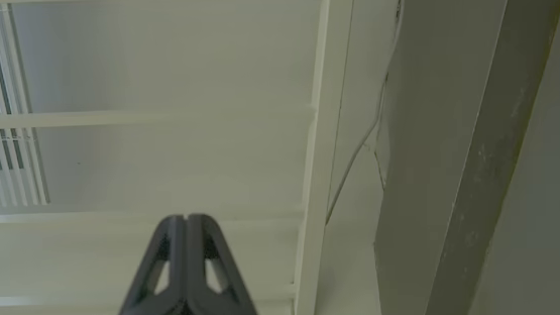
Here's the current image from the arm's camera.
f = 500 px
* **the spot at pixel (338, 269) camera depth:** 111.0 cm
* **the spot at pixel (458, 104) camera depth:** 80.6 cm
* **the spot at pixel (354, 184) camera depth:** 116.7 cm
